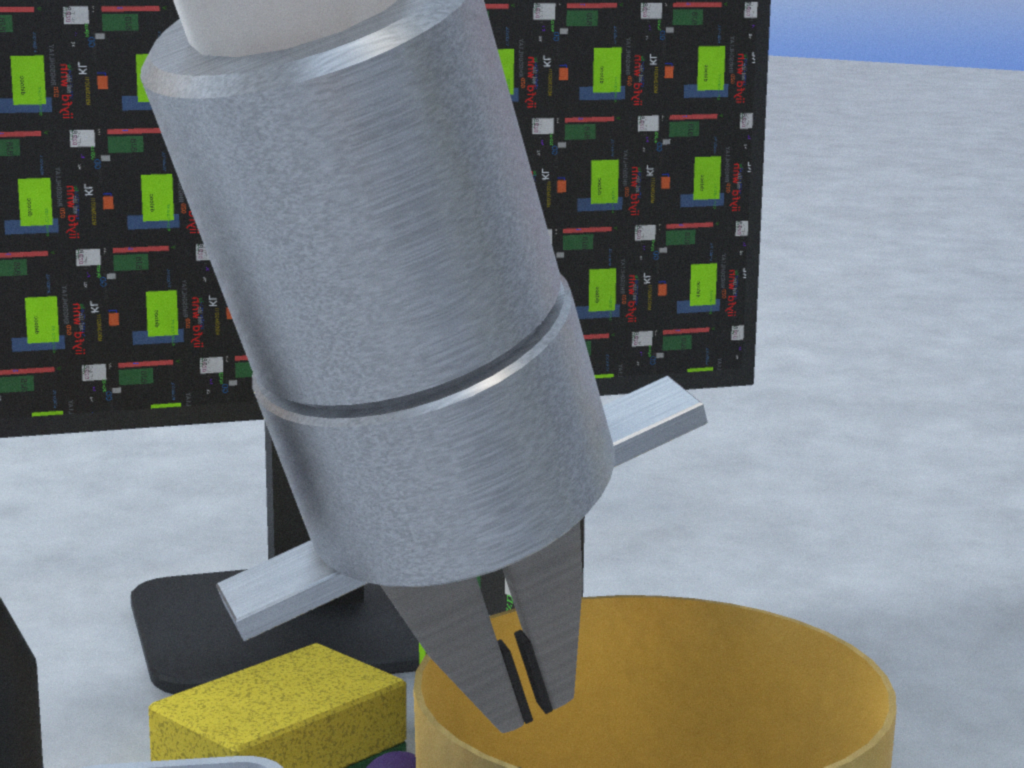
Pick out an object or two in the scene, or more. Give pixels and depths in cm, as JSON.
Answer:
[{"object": "sponge", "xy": [287, 713], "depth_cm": 90.3}]

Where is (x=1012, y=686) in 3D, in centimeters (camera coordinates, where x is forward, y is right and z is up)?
(104.2, 28.6, -17.3)

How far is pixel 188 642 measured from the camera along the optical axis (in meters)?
1.07

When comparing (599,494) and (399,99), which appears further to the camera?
(599,494)

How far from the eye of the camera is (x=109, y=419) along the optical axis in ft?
3.44

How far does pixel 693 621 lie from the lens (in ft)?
2.81

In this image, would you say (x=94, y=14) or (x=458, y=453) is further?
(x=94, y=14)

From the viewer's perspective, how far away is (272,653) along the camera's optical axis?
105.3 cm

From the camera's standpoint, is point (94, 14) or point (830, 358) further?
point (830, 358)

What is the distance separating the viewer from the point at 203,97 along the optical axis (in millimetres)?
324

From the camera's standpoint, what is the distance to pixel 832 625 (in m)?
1.13

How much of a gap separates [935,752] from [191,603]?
45.6 centimetres

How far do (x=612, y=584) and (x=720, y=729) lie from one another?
1.094ft

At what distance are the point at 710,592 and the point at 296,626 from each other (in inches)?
10.71

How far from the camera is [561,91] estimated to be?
1.08 metres

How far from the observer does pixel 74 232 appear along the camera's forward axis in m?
1.01

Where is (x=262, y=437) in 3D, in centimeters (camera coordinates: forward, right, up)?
(151.3, -20.7, -4.4)

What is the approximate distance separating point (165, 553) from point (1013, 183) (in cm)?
205.3
